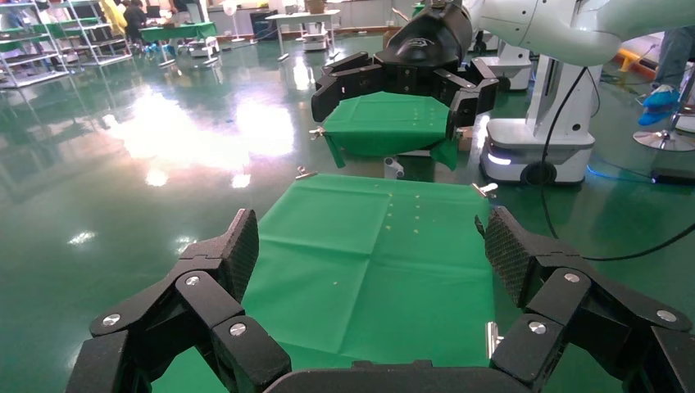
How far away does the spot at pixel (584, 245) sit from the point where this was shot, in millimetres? 1634 mm
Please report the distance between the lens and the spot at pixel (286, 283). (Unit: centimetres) 73.9 cm
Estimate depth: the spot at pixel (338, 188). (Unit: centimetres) 106.0 cm
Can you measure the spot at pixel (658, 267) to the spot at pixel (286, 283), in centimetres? 156.3 cm
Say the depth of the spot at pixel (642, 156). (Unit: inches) 94.3 in
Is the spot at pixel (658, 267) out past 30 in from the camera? Yes
